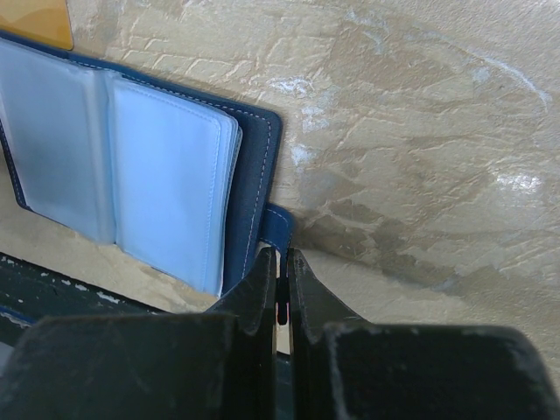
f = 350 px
To close the horizontal gap between the yellow-gold VIP card near x=41, y=21 and the gripper by moving only the yellow-gold VIP card near x=41, y=21, should it be shifted right or left?
Right

If the gripper and the yellow-gold VIP card near x=41, y=21 were listed in the camera's left-to-right order, would the yellow-gold VIP card near x=41, y=21 come first?
Yes

After spinning the image half a turn, is the navy bifold card holder near x=154, y=166 on the left-hand side?
No

